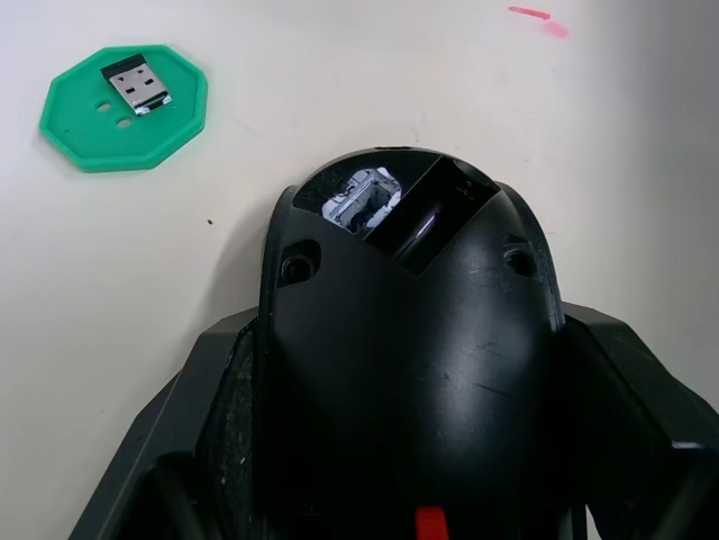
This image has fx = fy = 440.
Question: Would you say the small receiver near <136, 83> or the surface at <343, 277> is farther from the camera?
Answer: The small receiver near <136, 83>.

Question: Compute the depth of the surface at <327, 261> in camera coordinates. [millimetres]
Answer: 84 millimetres.

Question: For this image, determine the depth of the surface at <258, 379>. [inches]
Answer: 3.1 inches.

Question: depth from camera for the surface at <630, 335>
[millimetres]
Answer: 73 millimetres.

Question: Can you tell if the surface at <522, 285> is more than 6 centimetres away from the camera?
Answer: Yes.

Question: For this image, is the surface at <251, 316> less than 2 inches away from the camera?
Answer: No.

